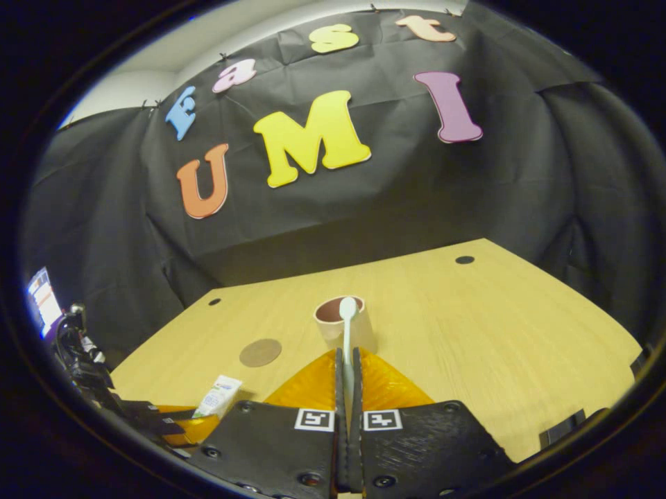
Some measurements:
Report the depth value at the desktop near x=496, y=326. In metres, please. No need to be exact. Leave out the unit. 0.25
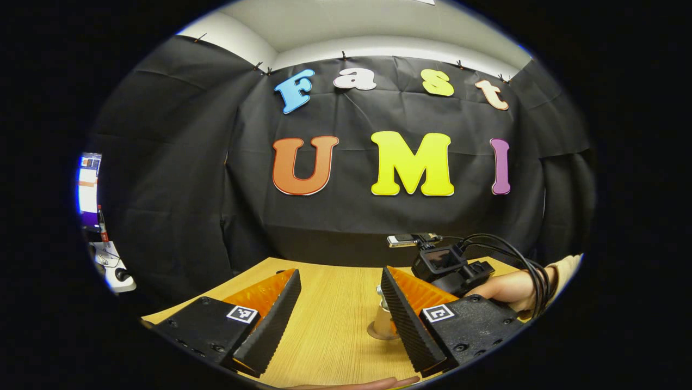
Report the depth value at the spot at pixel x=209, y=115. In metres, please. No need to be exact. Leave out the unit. 0.46
